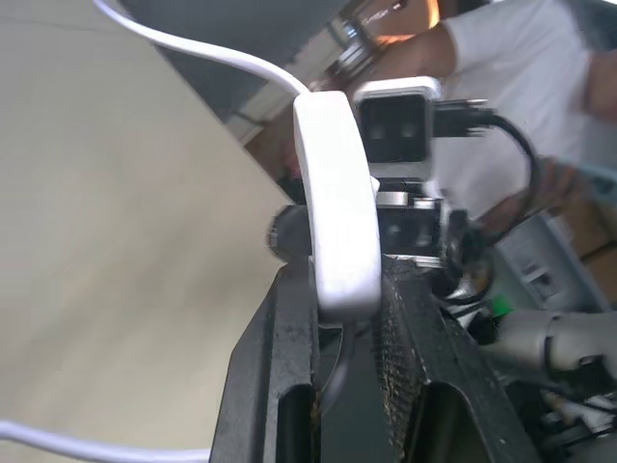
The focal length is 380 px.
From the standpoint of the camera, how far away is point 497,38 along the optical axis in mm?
782

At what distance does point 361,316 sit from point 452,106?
16.2cm

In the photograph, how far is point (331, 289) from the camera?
0.263 ft

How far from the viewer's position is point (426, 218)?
200mm

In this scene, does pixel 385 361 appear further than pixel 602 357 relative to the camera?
No

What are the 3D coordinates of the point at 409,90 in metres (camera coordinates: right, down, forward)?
(0.052, -0.074, 0.195)

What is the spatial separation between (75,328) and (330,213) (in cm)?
20.9

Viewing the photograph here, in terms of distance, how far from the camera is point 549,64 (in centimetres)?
81.1

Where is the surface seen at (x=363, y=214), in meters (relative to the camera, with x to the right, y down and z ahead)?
(0.012, -0.004, 0.083)

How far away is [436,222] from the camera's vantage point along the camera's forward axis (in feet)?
0.654

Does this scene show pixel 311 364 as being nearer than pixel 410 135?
Yes

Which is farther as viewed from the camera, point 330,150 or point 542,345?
point 542,345

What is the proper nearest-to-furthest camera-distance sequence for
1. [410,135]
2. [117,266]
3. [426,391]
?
1. [426,391]
2. [410,135]
3. [117,266]

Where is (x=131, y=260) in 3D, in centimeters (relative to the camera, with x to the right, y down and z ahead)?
(-13.3, 2.1, 28.4)

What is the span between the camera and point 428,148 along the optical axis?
21.0 centimetres

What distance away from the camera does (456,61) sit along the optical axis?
77.9 centimetres

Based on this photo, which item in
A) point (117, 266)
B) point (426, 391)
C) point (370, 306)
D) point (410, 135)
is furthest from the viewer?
point (117, 266)

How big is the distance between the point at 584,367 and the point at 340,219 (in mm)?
330

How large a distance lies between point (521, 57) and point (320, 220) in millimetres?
924

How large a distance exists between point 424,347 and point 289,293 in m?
0.027

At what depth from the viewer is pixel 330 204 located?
0.084m

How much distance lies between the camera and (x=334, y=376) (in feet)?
0.290
